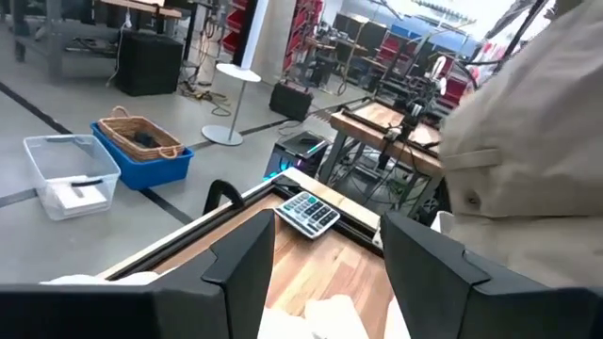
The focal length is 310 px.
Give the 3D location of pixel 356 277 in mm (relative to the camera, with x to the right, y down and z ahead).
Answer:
(111, 221, 637)

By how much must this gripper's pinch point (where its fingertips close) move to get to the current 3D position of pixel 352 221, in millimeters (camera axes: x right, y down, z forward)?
(116, 110, 678)

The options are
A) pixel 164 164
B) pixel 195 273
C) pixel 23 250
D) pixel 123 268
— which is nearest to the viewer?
pixel 195 273

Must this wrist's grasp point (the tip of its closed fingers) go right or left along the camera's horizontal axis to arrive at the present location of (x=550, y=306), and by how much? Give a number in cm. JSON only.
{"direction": "right", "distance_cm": 2.4}

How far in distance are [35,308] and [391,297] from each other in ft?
2.175

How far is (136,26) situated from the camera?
11.022 ft

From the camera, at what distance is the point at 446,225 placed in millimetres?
623

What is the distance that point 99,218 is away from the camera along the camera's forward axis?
1734mm

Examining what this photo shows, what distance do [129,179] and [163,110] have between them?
4.987 feet

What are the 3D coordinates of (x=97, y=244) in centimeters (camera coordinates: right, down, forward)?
(-108.0, 38.0, 158.2)

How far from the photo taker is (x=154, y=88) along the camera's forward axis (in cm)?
356.2

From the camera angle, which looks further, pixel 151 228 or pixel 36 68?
pixel 36 68

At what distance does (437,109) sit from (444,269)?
2959 millimetres

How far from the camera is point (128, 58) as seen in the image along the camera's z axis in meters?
3.261

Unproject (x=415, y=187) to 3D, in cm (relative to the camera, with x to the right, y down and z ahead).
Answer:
(108.1, 15.6, 296.1)

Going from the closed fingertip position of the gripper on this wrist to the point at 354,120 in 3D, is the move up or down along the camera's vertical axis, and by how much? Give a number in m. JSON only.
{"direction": "up", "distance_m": 0.335}

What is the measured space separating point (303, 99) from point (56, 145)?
2.963 meters

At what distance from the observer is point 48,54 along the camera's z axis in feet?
9.597

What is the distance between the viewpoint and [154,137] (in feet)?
7.759

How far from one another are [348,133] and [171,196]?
128.7 cm

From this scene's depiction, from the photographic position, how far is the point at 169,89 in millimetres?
3725

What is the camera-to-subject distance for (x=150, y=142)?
2.300 metres

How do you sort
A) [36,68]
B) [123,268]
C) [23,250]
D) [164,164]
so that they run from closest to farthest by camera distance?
[123,268] → [23,250] → [164,164] → [36,68]

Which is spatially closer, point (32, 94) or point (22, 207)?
point (22, 207)

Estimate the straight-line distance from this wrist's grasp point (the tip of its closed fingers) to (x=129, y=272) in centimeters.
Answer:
47.4

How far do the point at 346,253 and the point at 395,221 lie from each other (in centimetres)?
63.0

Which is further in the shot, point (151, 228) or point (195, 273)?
point (151, 228)
